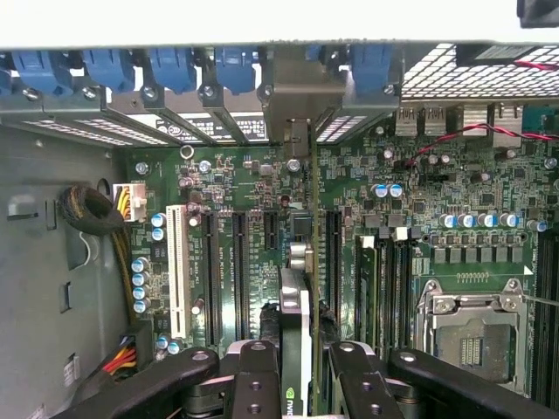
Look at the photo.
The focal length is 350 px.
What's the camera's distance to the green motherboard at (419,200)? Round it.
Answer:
23 cm.
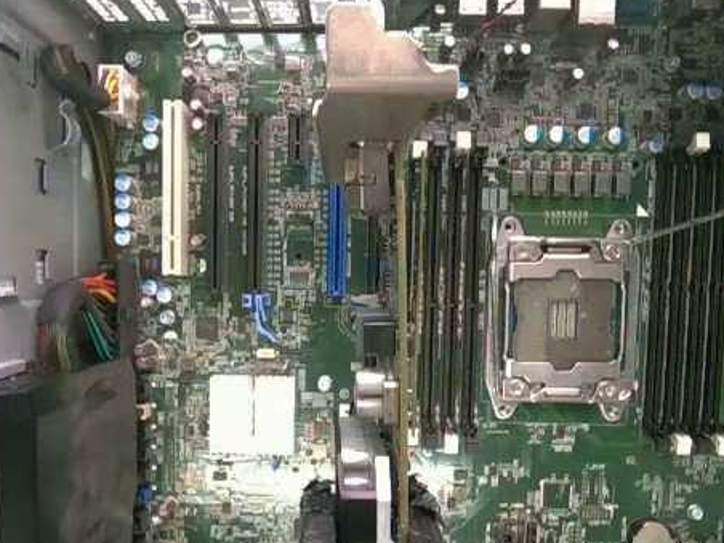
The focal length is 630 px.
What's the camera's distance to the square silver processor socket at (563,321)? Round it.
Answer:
32 cm.
